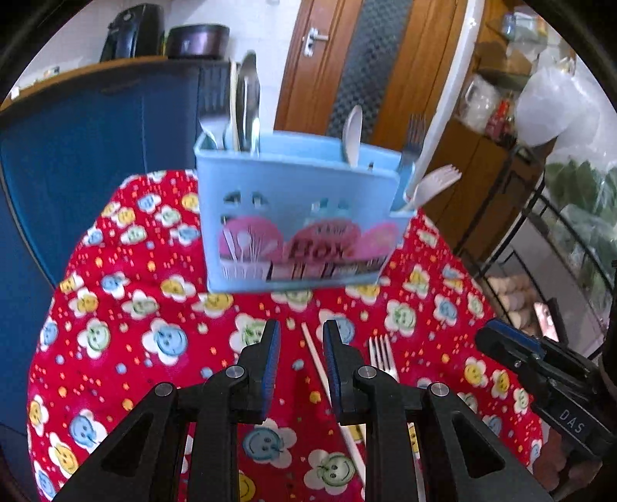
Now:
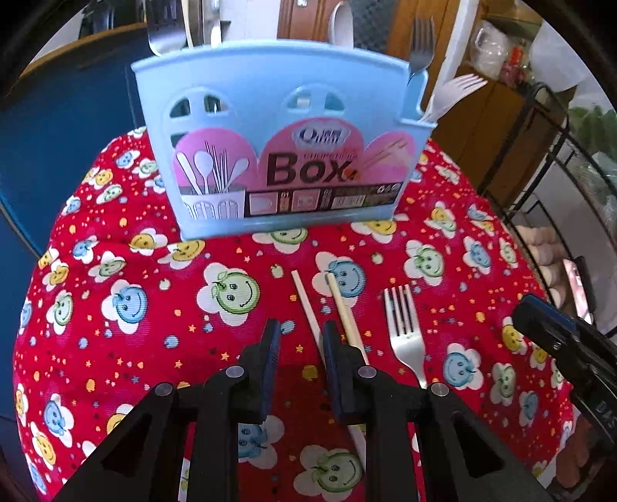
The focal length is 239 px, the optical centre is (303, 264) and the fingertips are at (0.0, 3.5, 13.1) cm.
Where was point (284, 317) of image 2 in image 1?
[296, 357]
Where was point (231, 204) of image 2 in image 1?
[258, 270]
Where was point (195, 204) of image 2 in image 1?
[230, 267]
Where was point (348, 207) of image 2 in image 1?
[344, 275]
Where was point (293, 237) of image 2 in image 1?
[302, 297]
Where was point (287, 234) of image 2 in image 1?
[297, 295]
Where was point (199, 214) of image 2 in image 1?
[231, 275]
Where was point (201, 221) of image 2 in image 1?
[231, 280]
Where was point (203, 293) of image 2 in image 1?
[234, 337]
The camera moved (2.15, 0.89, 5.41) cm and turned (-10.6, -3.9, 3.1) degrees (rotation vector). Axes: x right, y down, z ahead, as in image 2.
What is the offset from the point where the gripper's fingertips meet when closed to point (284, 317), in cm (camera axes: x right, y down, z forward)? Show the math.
Same point in image 1: (296, 357)
Lens distortion: small
Without the rotation = (296, 357) rotated by (10.6, 3.9, -3.1) degrees = (316, 309)
Shift in x = 316 - 284 = 32 px
Pixels from centre = 316 - 303 = 13 px
Depth = (focal length * move right - pixels from centre * move ahead) / shift = (239 * 2.15 - 13 * 5.41) / 32 = (513.85 - 70.33) / 32 = 443.52 / 32 = 13.9 cm
Right of the camera: about -1.2 cm
Down from the camera: about 3.2 cm
Offset = (right, down, depth) - fingertips = (-1.2, 3.2, 13.9) - (0.0, 3.5, 13.1) = (-1.2, -0.3, 0.8) cm
Between the fingers? maybe
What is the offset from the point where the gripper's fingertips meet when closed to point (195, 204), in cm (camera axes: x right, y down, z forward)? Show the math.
Same point in image 1: (230, 267)
Lens distortion: too large to triangulate
Depth: about 14.2 cm
Right of the camera: about -7.1 cm
Down from the camera: about -4.0 cm
Offset = (right, down, depth) - fingertips = (-7.1, -4.0, 14.2) - (0.0, 3.5, 13.1) = (-7.1, -7.5, 1.1) cm
Between the fingers? no
